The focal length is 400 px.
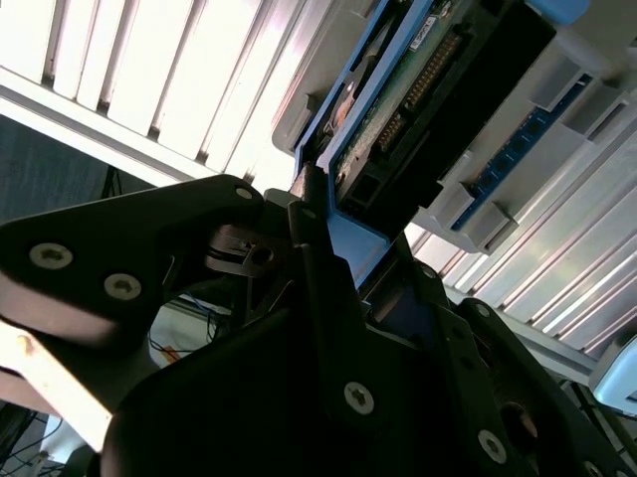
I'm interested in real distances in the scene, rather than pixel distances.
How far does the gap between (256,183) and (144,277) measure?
10.21 inches

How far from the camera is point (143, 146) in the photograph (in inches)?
12.17

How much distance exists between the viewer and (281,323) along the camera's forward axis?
80 millimetres

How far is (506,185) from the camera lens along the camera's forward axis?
31.4 centimetres

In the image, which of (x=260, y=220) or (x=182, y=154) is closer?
(x=260, y=220)

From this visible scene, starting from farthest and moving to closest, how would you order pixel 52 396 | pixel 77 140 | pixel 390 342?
pixel 77 140, pixel 390 342, pixel 52 396

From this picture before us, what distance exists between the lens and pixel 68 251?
0.225 ft

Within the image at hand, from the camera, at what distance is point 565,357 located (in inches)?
17.20

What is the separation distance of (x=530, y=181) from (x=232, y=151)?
239 mm

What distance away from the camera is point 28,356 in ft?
0.21

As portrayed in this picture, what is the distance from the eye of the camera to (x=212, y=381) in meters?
0.06

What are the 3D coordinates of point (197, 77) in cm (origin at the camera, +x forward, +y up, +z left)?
(28.1, 11.5, 8.6)

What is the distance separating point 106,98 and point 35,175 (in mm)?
1166

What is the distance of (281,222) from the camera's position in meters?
0.12

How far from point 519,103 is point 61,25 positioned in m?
0.32

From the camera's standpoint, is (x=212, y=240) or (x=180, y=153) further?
(x=180, y=153)

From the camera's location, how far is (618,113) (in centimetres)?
26.4

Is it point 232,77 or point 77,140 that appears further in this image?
point 77,140

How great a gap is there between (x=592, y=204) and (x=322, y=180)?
0.976 feet

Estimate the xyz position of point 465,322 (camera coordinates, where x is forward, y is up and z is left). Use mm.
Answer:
(99, -22, -37)

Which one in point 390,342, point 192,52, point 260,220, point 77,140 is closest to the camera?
point 390,342

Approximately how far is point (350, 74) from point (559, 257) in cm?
27.6

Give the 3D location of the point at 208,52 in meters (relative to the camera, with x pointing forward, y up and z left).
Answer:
(0.273, 0.129, 0.076)
